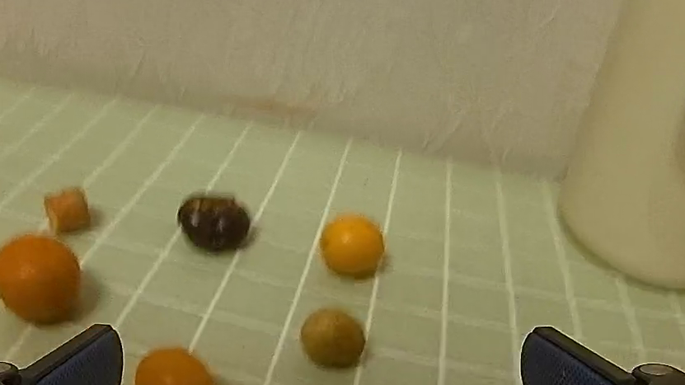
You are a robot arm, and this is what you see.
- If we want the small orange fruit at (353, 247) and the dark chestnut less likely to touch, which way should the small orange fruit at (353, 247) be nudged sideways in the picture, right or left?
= right
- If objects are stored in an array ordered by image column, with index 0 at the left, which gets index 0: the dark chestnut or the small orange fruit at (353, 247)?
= the dark chestnut
